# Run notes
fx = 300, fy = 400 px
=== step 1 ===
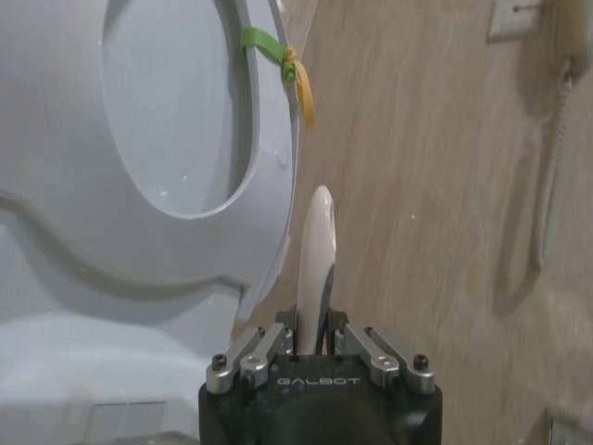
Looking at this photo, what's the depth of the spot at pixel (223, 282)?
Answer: 43.6cm
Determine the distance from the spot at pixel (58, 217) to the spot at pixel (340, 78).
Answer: 79.7cm
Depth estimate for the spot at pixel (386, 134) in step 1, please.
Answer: 77.3cm
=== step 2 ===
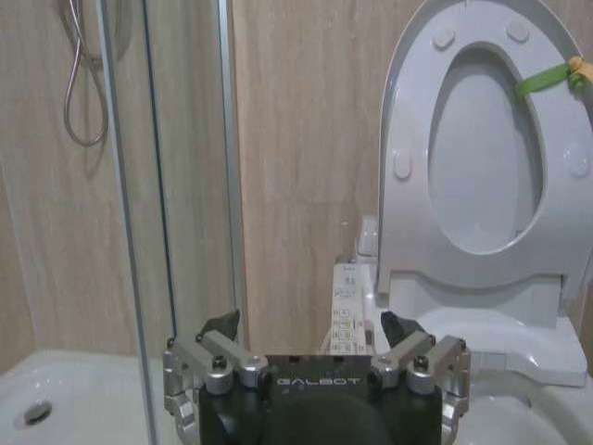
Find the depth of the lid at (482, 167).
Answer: 62.6cm
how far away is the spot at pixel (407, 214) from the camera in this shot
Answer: 59.5cm
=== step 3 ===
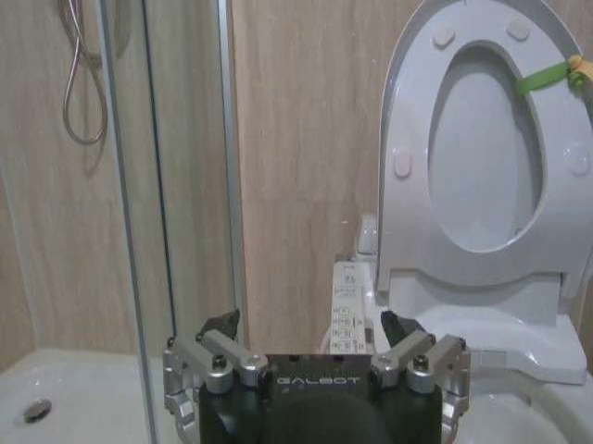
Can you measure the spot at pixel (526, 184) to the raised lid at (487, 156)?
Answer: 8.2cm
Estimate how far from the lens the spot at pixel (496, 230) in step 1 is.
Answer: 58.1cm
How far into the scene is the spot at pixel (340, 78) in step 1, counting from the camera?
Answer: 91.3cm
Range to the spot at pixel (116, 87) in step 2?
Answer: 60.6cm
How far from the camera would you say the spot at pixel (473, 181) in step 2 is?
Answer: 63.0cm
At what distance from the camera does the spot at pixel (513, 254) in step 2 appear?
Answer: 57.4cm
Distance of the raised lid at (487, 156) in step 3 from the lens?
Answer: 62.2cm
